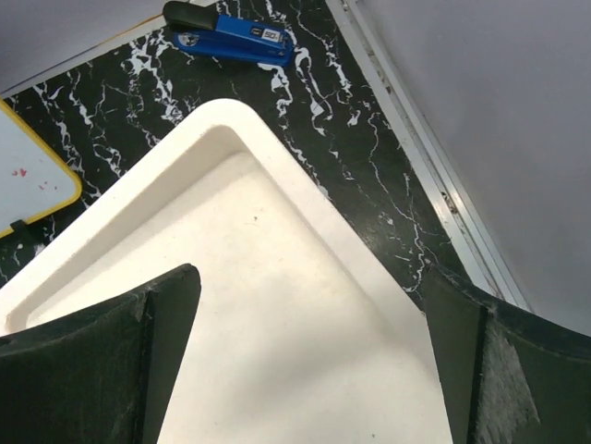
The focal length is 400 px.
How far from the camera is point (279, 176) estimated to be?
196 millimetres

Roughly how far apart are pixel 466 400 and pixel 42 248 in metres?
0.543

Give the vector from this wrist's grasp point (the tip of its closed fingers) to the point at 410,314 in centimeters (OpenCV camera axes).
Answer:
(4.7, 2.2, 2.6)

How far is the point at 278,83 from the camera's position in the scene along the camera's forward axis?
19.97 inches

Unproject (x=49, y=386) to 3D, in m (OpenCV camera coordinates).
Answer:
(-0.044, 0.030, 0.075)

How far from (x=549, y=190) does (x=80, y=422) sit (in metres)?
0.356

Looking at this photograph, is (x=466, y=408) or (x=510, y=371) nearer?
(x=510, y=371)

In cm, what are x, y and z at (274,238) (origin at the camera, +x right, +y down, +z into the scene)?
(-1.1, 0.9, 22.8)

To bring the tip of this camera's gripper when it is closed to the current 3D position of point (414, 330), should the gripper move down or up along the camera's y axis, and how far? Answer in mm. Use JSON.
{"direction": "down", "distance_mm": 30}

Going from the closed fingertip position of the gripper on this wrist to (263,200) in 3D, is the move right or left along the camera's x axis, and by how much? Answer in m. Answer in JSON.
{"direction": "left", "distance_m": 0.023}

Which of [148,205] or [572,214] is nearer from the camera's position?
[148,205]

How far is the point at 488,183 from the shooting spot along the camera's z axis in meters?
0.414

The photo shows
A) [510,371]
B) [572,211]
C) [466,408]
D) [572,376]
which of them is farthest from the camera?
[572,211]

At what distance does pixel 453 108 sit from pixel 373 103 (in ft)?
0.329

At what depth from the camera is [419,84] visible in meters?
0.486

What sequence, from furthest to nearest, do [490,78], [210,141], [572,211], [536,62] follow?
[490,78] > [572,211] > [536,62] > [210,141]

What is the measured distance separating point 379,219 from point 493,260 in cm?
14.0

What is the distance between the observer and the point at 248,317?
22.4 centimetres

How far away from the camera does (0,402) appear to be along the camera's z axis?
6.5cm

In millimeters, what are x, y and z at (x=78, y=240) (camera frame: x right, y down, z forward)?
(-115, 10, 223)

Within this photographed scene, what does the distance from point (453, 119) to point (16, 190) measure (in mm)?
493

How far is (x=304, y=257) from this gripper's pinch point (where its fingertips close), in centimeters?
7.5

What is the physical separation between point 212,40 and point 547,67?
0.387 meters

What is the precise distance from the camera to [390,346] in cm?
20.9

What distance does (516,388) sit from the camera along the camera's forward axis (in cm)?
7.0

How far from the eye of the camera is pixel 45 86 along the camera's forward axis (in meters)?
0.550

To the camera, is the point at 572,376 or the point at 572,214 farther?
the point at 572,214
